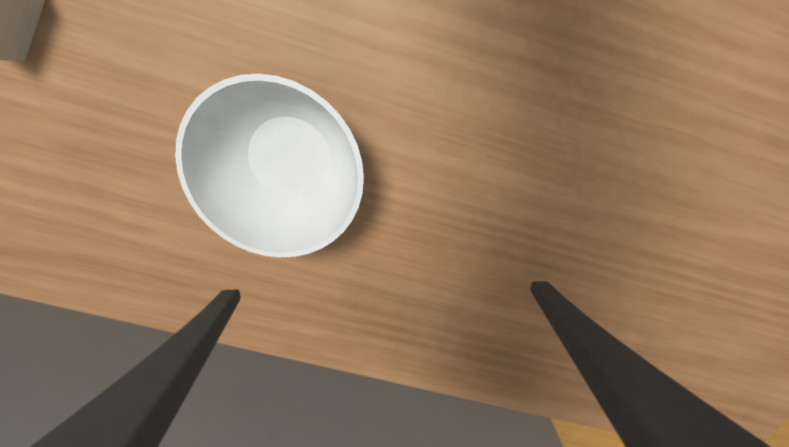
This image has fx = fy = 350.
The distance from the camera to the bowl near (269, 165) is 23 cm.
The distance from the camera to the point at (618, 21) is 19 cm.
The distance from the camera to the point at (714, 98) is 21 cm.
The distance from the camera to the point at (688, 259) is 25 cm.
Getting the TCP in line with the bowl near (269, 165) takes 7 cm left and 1 cm up.
For the fingers to line up with the point at (714, 98), the hand should shift 20 cm right.
Relative to where the gripper currently aims, the point at (618, 21) lies 13 cm right and 9 cm up.
Going by the hand-eye camera, the hand must shift toward the point at (714, 98) up.
